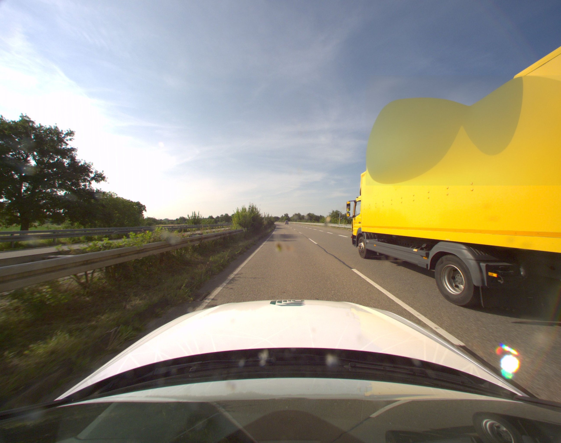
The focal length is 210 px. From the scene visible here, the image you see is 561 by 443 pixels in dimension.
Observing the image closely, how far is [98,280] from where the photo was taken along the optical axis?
4083mm

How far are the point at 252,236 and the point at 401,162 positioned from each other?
13.2 metres

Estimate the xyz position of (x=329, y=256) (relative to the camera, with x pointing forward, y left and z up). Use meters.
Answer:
(9.00, -1.94, -1.52)

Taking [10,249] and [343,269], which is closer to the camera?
[343,269]

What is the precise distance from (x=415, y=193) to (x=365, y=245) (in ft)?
12.5

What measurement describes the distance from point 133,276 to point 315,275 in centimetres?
436

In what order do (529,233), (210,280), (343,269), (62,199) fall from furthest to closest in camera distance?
(62,199)
(343,269)
(210,280)
(529,233)

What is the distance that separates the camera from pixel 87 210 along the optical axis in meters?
27.2

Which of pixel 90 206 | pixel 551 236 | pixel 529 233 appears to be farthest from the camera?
pixel 90 206

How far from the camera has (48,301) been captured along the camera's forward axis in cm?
284

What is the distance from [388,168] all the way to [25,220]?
41.3m

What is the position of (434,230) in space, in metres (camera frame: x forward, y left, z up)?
(4.22, -3.02, -0.20)

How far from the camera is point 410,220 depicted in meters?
4.98

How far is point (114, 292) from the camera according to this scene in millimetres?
3927

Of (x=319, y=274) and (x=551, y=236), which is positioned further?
(x=319, y=274)

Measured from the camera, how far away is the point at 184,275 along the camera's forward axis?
5.16 meters

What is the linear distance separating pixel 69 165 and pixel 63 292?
36054 mm

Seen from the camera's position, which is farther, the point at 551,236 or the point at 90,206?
the point at 90,206

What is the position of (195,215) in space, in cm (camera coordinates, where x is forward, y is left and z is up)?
(4423, 1871, 95)

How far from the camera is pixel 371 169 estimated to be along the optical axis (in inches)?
279

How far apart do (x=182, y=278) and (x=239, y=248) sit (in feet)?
18.2

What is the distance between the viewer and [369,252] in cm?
760

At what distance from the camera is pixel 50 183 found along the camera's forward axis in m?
24.7
